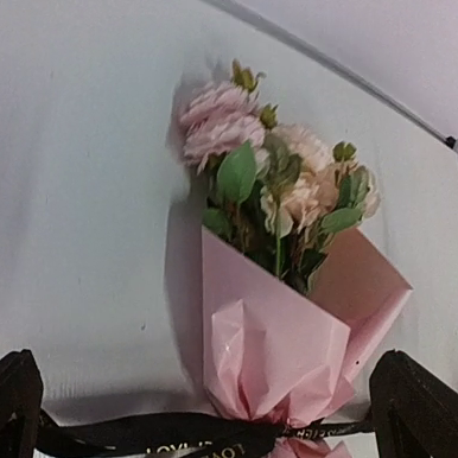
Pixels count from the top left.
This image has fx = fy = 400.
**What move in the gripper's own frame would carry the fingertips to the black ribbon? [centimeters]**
1.0 centimeters right, 20.7 centimeters down and 8.4 centimeters forward in the hand's frame.

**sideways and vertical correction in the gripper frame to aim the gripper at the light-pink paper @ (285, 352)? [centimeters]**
The sideways and vertical offset from the gripper's axis to the light-pink paper @ (285, 352) is 5.3 centimeters right and 14.2 centimeters down.

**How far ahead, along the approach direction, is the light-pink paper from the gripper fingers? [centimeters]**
Around 12.2 centimeters to go.

